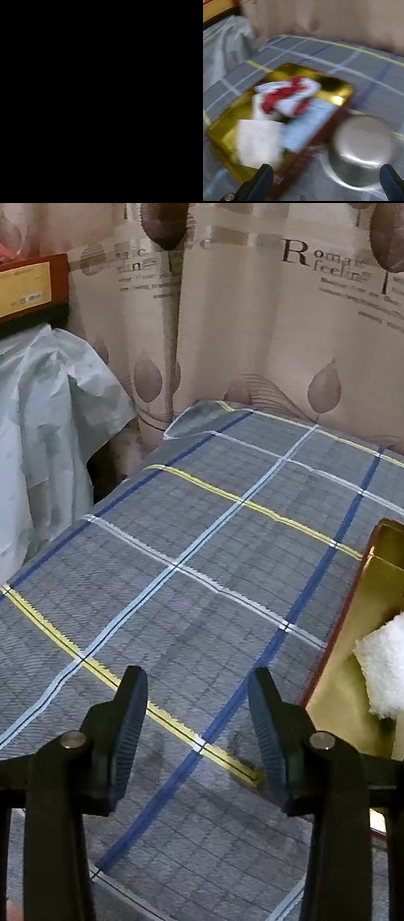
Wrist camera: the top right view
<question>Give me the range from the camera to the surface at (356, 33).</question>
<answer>about 42.1 cm</answer>
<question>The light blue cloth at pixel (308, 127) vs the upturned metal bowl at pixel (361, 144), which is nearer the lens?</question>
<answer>the upturned metal bowl</answer>
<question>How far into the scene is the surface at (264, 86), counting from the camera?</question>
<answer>about 25.6 cm</answer>
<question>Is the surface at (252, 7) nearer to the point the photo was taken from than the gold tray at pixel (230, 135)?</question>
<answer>no</answer>
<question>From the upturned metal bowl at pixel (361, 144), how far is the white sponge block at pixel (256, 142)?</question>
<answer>about 14.5 cm</answer>
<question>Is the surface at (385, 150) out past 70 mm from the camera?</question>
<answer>yes</answer>
